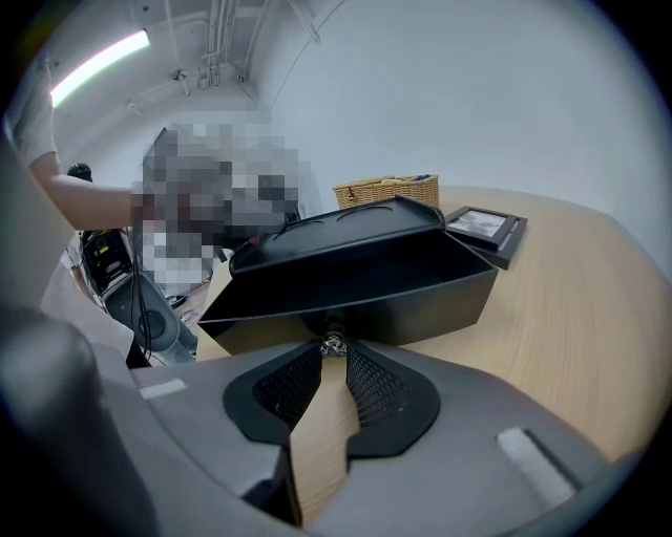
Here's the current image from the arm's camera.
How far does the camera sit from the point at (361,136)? 902 millimeters
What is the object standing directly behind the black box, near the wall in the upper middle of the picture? It is a tan woven basket.
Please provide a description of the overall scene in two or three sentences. A gripper with two dark, textured fingertips is positioned in front of an open black box on a light wood-toned table. Other items rest on the table behind the box, near a plain pale wall. On the left, a person's arm is visible beside a pixelated area, with a bright light overhead.
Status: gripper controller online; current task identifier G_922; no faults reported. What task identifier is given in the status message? The task identifier given is G_922.
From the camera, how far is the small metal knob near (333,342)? 102 millimeters
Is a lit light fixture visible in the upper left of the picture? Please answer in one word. Yes
